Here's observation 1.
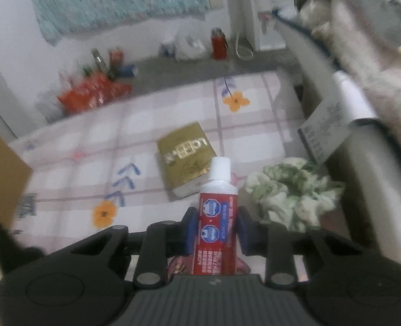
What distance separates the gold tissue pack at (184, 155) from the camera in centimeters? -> Approximately 22.1 centimetres
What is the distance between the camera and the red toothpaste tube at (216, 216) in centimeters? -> Approximately 12.0 centimetres
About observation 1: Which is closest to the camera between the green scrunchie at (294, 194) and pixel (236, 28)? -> The green scrunchie at (294, 194)
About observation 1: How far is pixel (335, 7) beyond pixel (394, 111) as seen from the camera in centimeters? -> Approximately 5.8 centimetres
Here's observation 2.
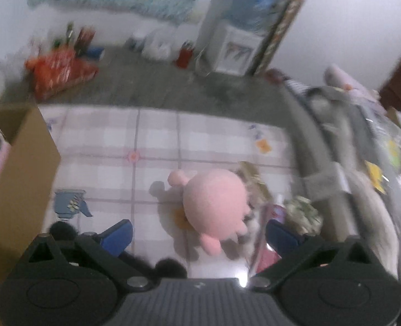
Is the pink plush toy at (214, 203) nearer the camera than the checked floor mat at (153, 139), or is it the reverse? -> The pink plush toy
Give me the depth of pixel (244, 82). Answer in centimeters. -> Approximately 143.4 centimetres
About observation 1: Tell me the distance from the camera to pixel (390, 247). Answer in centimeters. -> Approximately 9.3 centimetres
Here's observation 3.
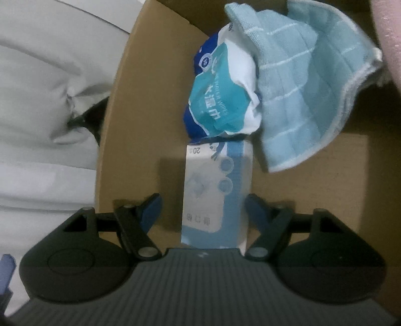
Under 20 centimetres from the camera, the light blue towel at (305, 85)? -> Yes
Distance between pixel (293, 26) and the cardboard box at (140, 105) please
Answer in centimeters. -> Approximately 14.7 centimetres
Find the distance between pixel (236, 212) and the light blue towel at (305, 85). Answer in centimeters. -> Approximately 11.3 centimetres
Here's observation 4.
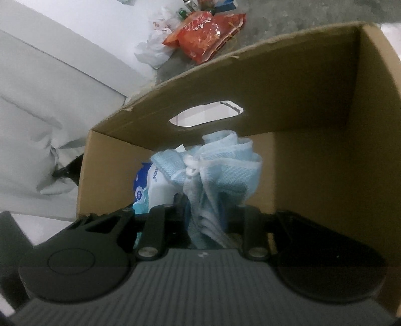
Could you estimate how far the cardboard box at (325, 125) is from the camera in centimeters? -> Approximately 14.2 centimetres
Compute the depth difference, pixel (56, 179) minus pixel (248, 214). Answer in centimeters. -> Approximately 95.9 centimetres
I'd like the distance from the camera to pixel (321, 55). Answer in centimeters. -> Approximately 7.8 centimetres
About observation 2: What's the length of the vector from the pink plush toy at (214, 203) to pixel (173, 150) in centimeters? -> Approximately 13.8 centimetres
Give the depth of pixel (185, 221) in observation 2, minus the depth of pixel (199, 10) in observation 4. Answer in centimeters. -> -75.3 centimetres
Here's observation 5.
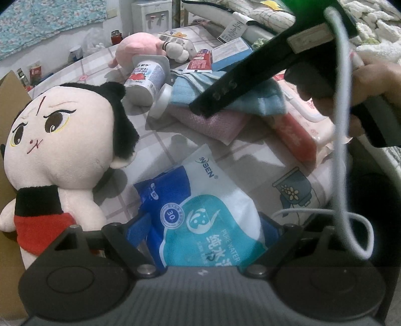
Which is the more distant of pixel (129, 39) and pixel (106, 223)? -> Pixel (129, 39)
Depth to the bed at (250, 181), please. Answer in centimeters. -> Approximately 20.9 centimetres
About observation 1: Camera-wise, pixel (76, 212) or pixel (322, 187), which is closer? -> Pixel (322, 187)
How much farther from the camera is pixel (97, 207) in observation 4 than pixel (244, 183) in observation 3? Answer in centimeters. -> 3.0 centimetres
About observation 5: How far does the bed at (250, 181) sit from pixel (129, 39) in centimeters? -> Approximately 28.1 centimetres
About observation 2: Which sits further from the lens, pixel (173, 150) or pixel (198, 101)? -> Pixel (198, 101)
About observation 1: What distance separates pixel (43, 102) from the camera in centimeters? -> Approximately 117.6 centimetres
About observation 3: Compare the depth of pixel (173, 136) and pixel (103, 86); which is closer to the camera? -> Pixel (173, 136)
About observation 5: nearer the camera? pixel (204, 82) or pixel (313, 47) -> Pixel (313, 47)
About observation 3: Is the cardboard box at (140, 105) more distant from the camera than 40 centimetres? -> No
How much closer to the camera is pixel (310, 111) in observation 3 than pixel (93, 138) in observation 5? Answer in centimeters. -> 2.2 centimetres
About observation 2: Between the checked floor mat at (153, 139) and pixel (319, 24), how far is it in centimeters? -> Approximately 173.8 centimetres
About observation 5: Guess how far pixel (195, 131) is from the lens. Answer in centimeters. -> Approximately 24.2 centimetres
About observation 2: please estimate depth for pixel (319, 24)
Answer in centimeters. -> Approximately 120.1 centimetres
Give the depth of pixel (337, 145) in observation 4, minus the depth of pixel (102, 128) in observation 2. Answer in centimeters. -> -18.8 centimetres
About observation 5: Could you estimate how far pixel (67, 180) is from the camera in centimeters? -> Approximately 12.0 centimetres
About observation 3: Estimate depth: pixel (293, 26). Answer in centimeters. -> Approximately 11.0 centimetres
